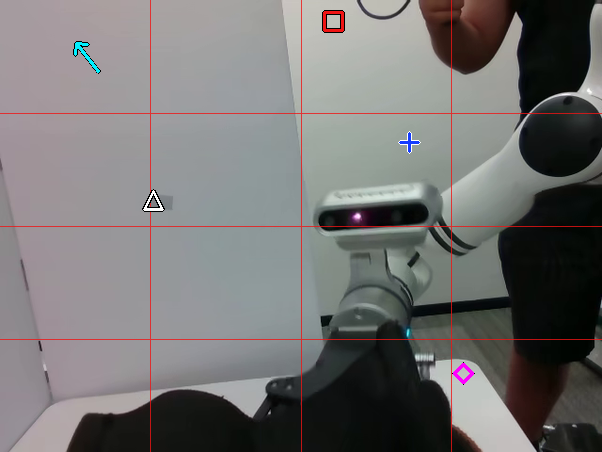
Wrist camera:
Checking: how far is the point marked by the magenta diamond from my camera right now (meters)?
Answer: Its depth is about 0.74 meters.
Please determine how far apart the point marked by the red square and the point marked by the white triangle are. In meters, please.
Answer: About 1.71 meters.
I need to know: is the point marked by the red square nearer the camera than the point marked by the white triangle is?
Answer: Nope
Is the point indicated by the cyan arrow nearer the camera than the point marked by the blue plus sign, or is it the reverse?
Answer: It looks like the point indicated by the cyan arrow is nearer.
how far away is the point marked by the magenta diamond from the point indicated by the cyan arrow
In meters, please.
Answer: I'd say 0.65 meters.
